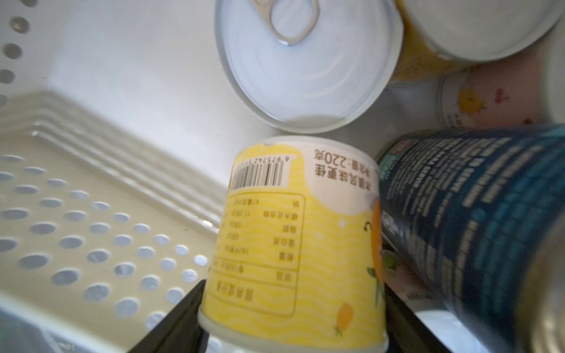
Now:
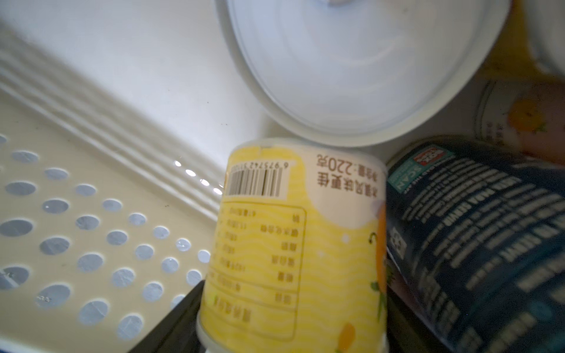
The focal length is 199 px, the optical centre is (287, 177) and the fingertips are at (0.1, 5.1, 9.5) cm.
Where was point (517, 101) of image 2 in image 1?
[460, 92]
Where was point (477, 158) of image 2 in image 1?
[434, 136]
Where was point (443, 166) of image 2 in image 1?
[410, 149]
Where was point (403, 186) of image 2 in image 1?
[384, 174]
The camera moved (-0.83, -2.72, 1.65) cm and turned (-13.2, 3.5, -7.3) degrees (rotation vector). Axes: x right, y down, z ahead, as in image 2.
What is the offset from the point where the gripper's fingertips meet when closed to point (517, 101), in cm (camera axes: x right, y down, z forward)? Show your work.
Same point in image 1: (460, 92)
Lens distortion: small
With the camera's turn undone = (460, 92) rotated by (13.2, -3.5, 7.3) degrees = (471, 63)
Disparity in x = 471 − 517 = -46 px
Pixels from centre = 471 − 287 = 184 px
Depth = (focal length × move right − pixels from centre × move ahead) / disparity = (199 × (-0.83) − 184 × 1.65) / (-46) = (-165.17 − 303.6) / (-46) = -468.77 / (-46) = 10.2 cm
Right of the camera ≈ 11.9 cm
Down from the camera ≈ -3.7 cm
Offset = (right, down, depth) − fingertips = (11.9, -3.7, 10.2) − (0.1, 5.1, 9.5) = (11.8, -8.8, 0.7) cm
Would the fingertips close on that exact spot? no
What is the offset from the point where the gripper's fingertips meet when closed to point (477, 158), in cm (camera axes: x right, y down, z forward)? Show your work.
Same point in image 1: (434, 136)
Lens distortion: small
With the camera's turn undone = (434, 136) rotated by (13.2, -3.5, 7.3) degrees = (432, 108)
Disparity in y = 108 − 158 = -50 px
Pixels from centre = 108 − 177 = -69 px
Depth = (focal length × move down − pixels from centre × move ahead) / disparity = (199 × (-2.72) − (-69) × 1.65) / (-50) = (-541.28 − (-113.85)) / (-50) = -427.43 / (-50) = 8.5 cm
Right of the camera = (x − centre x) × depth / focal length = (477 − 287) × 8.5 / 199 = 8.1 cm
Down from the camera = (y − centre y) × depth / focal length = (158 − 177) × 8.5 / 199 = -0.8 cm
Offset = (right, down, depth) − fingertips = (8.1, -0.8, 8.5) − (0.1, 5.1, 9.5) = (8.0, -5.9, -1.0) cm
Would the fingertips close on that exact spot? no
